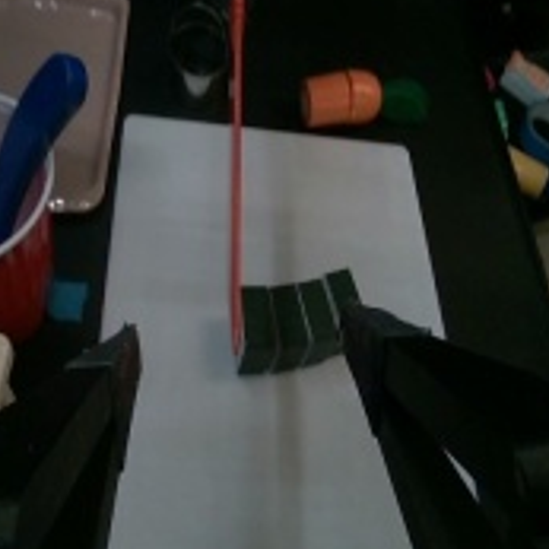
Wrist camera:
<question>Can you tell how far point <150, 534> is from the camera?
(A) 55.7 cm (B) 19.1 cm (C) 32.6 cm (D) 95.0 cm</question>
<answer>(C)</answer>
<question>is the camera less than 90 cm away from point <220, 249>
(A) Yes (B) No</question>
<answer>(A)</answer>
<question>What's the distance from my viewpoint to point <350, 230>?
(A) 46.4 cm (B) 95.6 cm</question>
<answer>(A)</answer>
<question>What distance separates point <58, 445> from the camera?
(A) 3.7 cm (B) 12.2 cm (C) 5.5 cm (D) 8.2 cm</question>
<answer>(D)</answer>
